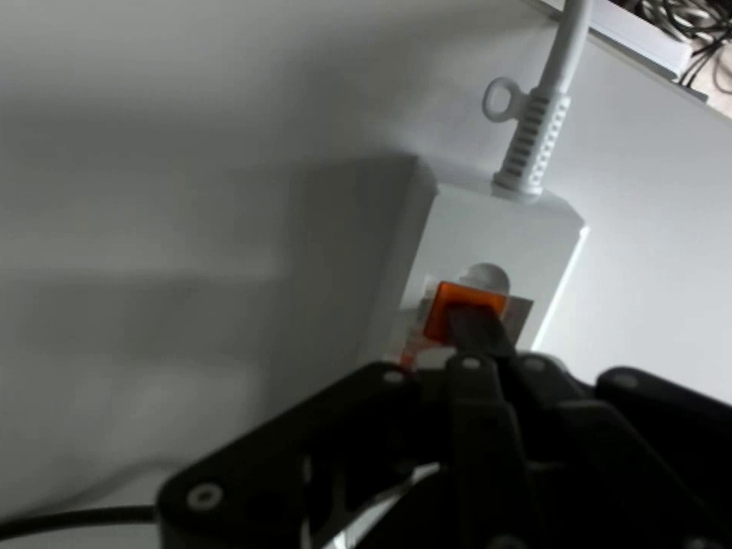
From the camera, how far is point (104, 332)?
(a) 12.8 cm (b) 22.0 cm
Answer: (b)
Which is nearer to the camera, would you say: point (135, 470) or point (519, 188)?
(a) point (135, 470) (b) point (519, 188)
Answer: (b)
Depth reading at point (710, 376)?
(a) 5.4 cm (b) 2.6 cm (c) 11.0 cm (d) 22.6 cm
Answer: (d)
